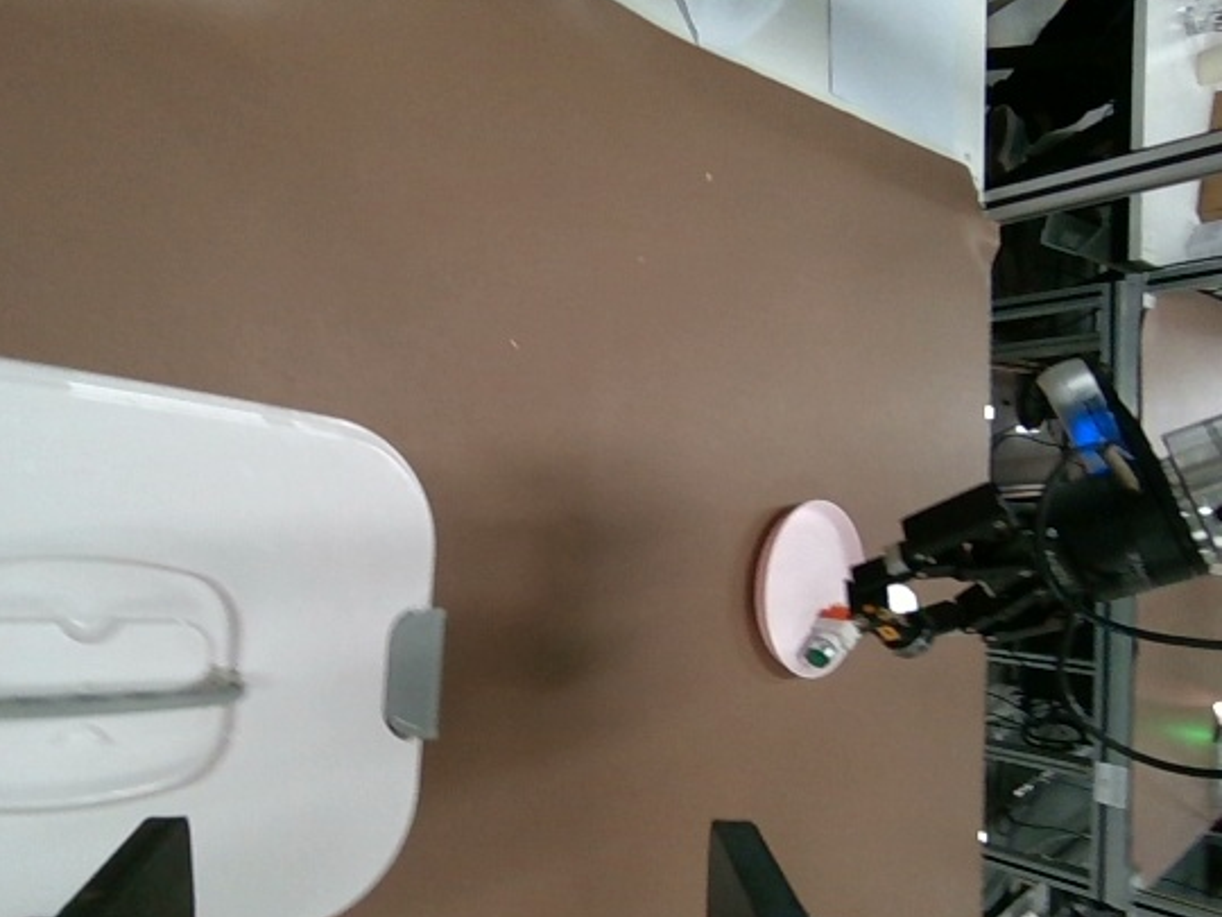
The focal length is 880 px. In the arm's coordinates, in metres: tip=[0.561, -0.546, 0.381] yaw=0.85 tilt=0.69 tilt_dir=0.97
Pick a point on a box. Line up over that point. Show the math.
Box: pixel (71, 664)
Spot straight below the gripper: (111, 698)
Gap right in the picture ≈ -0.013 m
Gap up in the picture ≈ 0.015 m
Picture right, in the arm's axes = (cos(yaw), sin(yaw)) = (cos(0.85), sin(0.85)) = (0.660, 0.751)
Picture up, in the arm's axes = (-sin(yaw), cos(yaw)) = (-0.751, 0.660)
Move = gap right · picture right + gap up · picture up = -0.013 · (0.660, 0.751) + 0.015 · (-0.751, 0.660) = (-0.020, 0.000) m
Goal = tip + move = (0.561, -0.546) + (-0.020, 0.000) = (0.541, -0.546) m
Length of the move = √((-0.020)² + 0.000²) = 0.02000 m
Lined up before moving (within 0.02 m)? 0.02000 ≥ 0.02, so no
